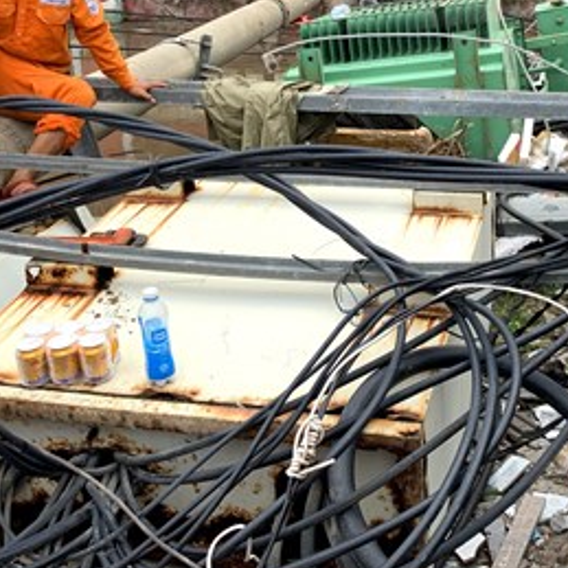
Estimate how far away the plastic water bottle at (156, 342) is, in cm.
229.9
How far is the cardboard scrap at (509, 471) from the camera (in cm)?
295.4
